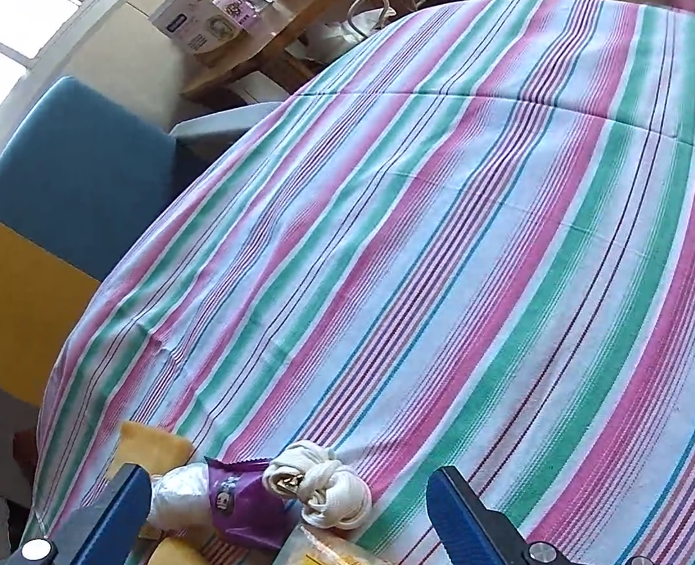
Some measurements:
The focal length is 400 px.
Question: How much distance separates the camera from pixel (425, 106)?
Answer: 31.6 centimeters

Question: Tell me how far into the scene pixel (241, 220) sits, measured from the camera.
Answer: 38.4 centimeters

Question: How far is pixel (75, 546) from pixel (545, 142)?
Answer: 29.7 centimeters

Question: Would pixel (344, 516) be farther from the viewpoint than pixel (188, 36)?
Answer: no

